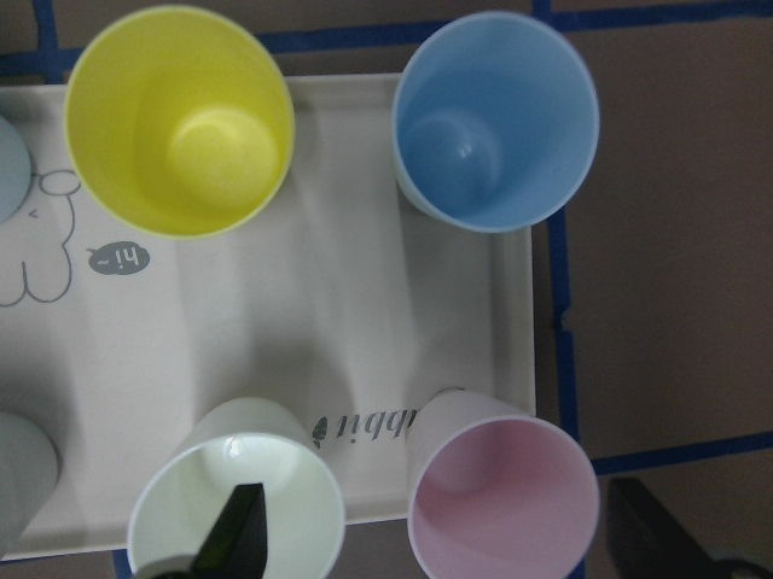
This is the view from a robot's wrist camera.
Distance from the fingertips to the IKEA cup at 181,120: 19 centimetres.
